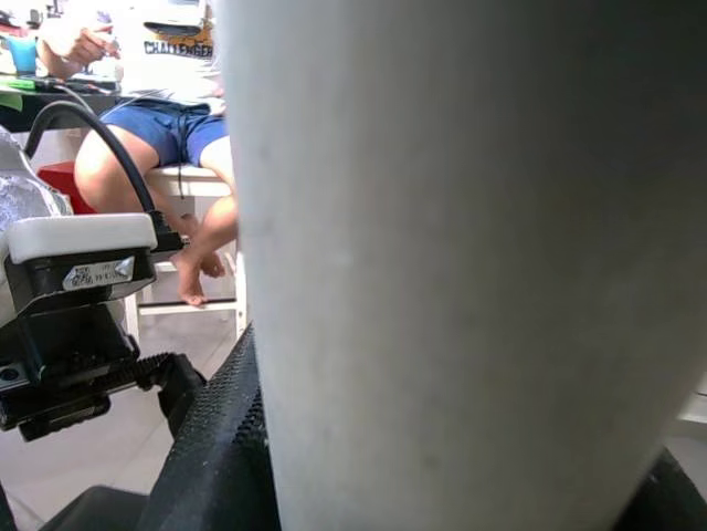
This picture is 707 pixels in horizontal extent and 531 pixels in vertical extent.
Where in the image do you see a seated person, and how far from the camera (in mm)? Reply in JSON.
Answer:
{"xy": [166, 123], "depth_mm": 1013}

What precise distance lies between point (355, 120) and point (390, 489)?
0.045 m

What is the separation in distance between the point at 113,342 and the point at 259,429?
164mm

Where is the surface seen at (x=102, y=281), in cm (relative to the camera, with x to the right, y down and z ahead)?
(-9.6, 0.8, 16.9)

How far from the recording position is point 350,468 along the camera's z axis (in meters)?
0.057

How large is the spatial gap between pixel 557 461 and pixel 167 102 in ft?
3.779

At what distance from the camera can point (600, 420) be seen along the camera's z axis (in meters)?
0.052

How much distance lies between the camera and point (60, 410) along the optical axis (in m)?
0.196

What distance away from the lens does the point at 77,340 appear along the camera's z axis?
19.1 cm

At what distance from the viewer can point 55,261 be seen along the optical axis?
15.8 cm

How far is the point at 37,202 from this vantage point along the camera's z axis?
23.7 centimetres

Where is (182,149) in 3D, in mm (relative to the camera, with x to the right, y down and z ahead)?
(-400, -258, 1033)

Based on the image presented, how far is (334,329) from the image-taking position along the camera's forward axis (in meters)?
0.052

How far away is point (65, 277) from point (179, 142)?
37.84 inches

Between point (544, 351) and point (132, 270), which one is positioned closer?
point (544, 351)

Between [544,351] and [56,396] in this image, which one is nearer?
[544,351]

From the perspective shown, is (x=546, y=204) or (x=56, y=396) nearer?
(x=546, y=204)

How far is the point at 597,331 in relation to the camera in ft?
0.153
